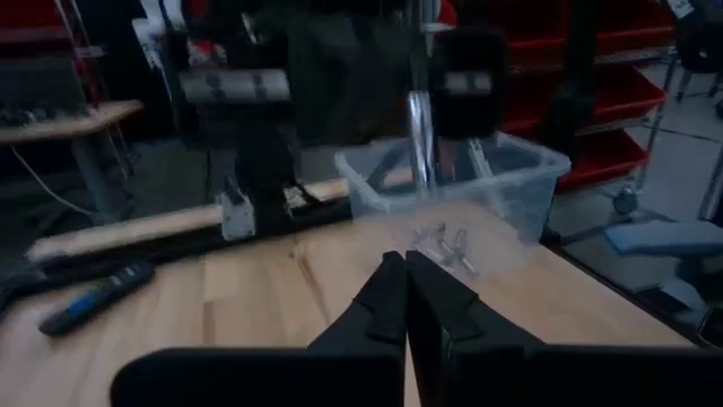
1. Would the spot at x=446, y=373 be farther from the viewpoint than the spot at x=192, y=46? Format: JSON
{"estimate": false}
2. The spot at x=502, y=77 or the spot at x=585, y=196, farther from camera? Format: JSON
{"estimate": "spot at x=585, y=196"}
3. Which is at a greater distance from the camera, the spot at x=219, y=198 or the spot at x=28, y=103? Format: JSON
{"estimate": "spot at x=28, y=103"}
4. distance camera the spot at x=305, y=239
I need it in inches. Format: JSON
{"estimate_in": 23.5}
5. The spot at x=28, y=103 from the spot at x=446, y=373, distance (inches)? Format: JSON
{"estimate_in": 115.4}
